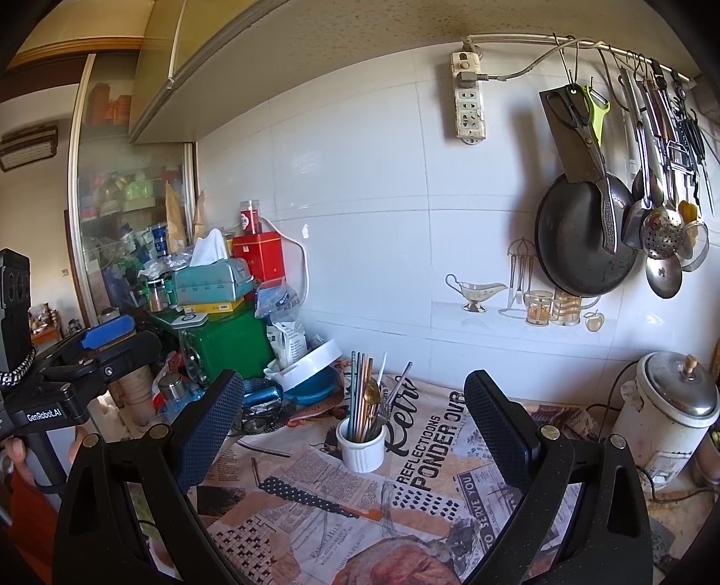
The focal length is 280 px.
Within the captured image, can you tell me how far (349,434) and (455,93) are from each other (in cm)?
69.3

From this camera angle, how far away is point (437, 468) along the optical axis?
0.45 metres

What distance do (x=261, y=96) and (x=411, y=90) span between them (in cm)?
43.4

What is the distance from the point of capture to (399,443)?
0.54 metres

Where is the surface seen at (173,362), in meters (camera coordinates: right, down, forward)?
(-0.454, 0.165, 0.587)

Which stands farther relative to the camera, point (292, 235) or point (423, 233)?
point (292, 235)

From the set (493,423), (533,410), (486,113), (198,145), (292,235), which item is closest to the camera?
(493,423)

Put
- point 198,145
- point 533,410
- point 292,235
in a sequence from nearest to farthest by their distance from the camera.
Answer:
point 533,410
point 292,235
point 198,145

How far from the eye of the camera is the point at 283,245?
0.77 m

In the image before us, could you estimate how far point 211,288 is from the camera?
65.2 centimetres

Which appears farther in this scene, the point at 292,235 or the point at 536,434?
the point at 292,235

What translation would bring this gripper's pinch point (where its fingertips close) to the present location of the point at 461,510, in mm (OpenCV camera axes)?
(187, 332, 219)

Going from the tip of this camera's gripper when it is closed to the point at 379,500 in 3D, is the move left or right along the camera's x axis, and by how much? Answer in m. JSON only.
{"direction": "right", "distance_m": 0.048}

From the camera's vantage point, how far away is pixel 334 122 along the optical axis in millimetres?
578

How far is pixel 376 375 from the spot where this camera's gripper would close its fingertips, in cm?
60.0

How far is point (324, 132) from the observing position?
600 mm

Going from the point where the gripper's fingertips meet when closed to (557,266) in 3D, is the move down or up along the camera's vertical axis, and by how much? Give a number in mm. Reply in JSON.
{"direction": "up", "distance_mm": 91}

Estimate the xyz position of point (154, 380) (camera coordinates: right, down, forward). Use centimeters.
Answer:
(-48.7, 20.4, 53.5)

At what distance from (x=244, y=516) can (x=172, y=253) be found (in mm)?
769

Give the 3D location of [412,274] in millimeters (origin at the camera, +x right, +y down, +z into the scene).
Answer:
(134, -50, 606)

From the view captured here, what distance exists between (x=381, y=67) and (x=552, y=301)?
63.1 centimetres

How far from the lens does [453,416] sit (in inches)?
23.23

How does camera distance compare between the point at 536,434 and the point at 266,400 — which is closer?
the point at 536,434

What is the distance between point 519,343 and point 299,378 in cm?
49.5

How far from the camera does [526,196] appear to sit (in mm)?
428

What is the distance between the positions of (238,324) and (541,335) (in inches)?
27.40

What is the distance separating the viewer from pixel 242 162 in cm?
76.8
